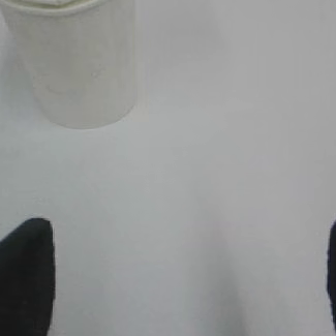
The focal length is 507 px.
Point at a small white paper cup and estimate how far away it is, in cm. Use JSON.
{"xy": [66, 19], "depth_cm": 20.1}
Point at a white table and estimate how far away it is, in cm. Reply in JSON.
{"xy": [316, 77], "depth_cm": 29.1}
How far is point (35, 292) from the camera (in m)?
0.107
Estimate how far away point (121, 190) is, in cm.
23.8
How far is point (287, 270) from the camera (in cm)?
21.0
